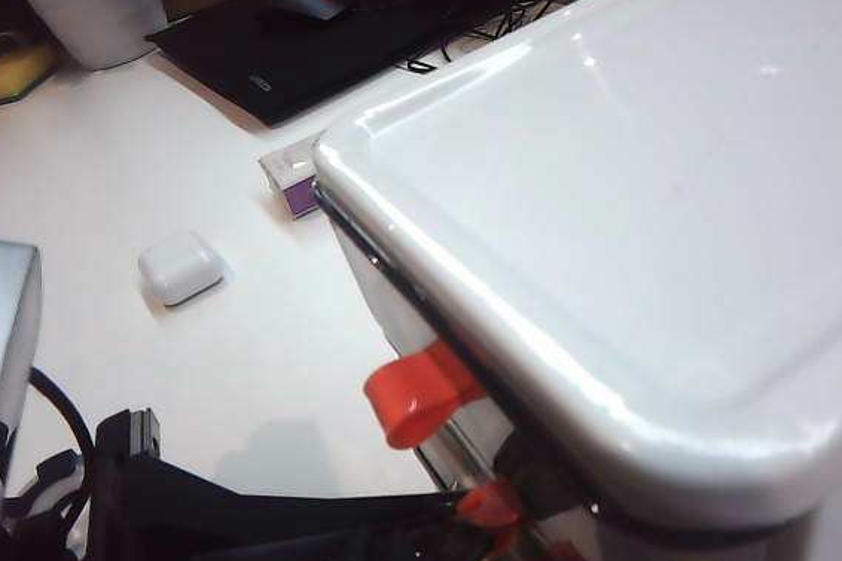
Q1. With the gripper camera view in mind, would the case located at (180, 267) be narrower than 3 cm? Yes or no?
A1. no

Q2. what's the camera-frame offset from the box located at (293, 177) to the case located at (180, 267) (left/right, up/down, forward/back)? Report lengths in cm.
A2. 5.9 cm left, then 5.9 cm down, then 3.6 cm back

